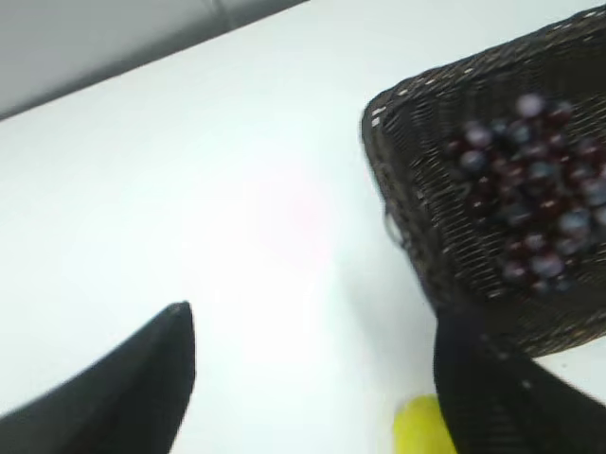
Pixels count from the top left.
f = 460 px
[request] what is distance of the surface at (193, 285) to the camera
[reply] I'd say 40.2 cm.
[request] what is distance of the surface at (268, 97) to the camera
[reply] I'd say 42.9 cm.
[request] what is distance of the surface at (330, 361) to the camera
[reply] I'd say 37.7 cm.
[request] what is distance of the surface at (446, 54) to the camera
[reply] I'd say 42.6 cm.
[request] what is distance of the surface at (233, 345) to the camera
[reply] I'd say 38.9 cm.
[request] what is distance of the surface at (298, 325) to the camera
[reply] I'd say 38.6 cm.
